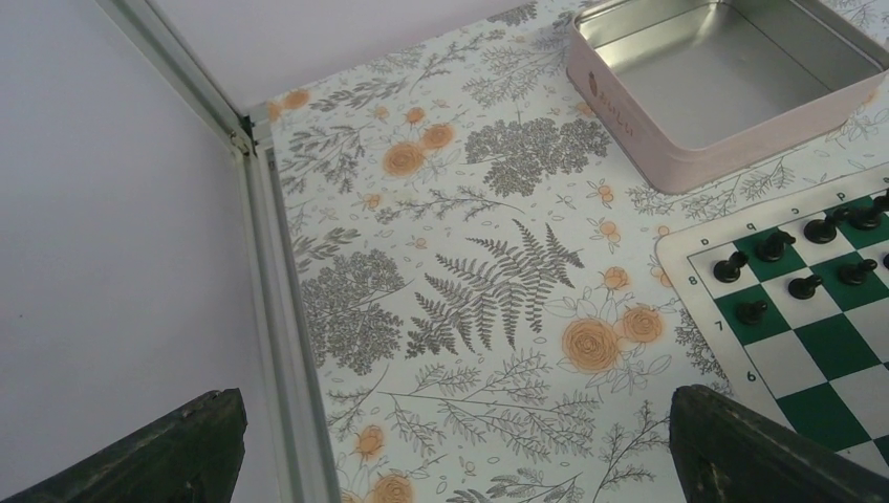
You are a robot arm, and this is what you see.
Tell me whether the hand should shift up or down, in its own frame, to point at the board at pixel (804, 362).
down
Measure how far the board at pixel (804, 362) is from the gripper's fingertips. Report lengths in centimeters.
31.8 cm
